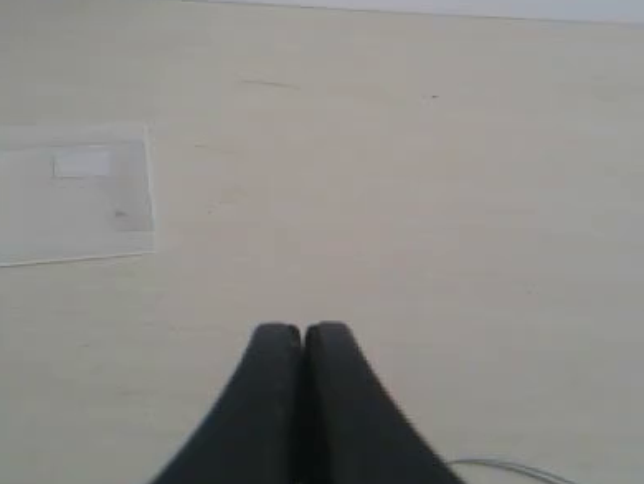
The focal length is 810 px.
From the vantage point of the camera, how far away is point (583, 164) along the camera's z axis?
502 millimetres

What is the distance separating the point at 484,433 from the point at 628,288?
127 millimetres

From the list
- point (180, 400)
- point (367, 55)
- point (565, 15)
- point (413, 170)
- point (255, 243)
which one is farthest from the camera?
point (565, 15)

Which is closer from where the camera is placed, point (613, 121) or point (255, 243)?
point (255, 243)

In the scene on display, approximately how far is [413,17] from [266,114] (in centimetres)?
20.6

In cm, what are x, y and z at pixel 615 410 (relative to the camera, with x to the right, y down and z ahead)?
(12.2, 6.9, 35.5)

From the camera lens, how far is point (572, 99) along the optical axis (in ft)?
1.863

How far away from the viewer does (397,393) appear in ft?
1.157

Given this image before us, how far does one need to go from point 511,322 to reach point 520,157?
5.84 inches

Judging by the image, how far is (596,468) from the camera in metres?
0.333

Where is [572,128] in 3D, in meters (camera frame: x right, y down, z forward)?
(0.164, -0.075, 0.537)

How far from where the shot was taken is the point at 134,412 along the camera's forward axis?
13.27 inches

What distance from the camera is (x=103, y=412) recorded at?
33.6cm

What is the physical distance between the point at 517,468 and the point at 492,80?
1.075ft

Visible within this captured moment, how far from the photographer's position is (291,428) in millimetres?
92

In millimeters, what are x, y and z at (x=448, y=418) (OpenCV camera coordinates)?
(51, 71, 345)

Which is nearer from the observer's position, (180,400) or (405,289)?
(180,400)

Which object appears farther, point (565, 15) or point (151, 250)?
point (565, 15)

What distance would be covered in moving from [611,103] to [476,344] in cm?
27.0

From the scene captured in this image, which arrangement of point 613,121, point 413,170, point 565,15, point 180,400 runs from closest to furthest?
point 180,400 < point 413,170 < point 613,121 < point 565,15

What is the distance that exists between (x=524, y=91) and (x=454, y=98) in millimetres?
53

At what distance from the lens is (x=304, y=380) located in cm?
10.0

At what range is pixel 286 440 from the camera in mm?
89
